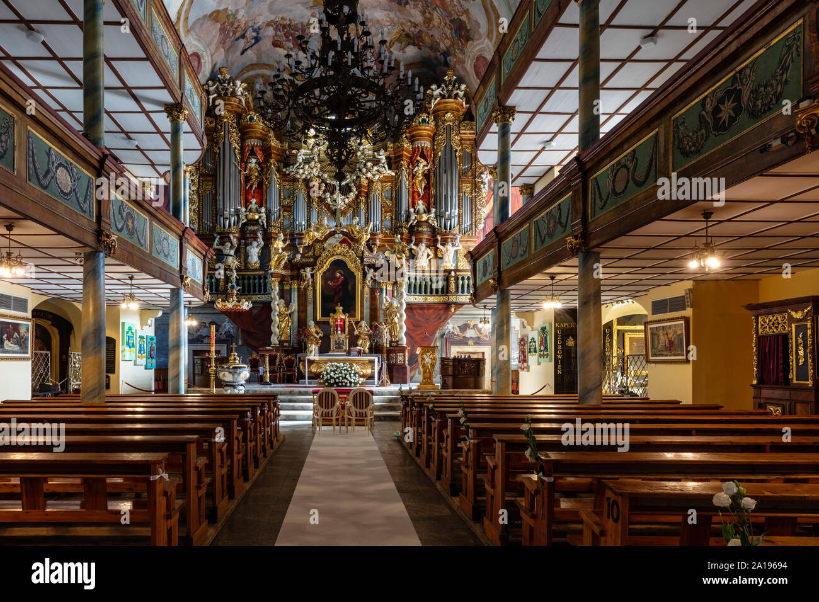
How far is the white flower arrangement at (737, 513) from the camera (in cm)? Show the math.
Edge pixels: (727, 481), (747, 546)
Real size ≈ 24.7 cm
Apparent size = sqrt((747 - 727)^2 + (546 - 481)^2) = 68 px
Focal length ≈ 590 px
Distance = focal length * real size / apparent size = 590 * 24.7 / 68 = 214.3 cm
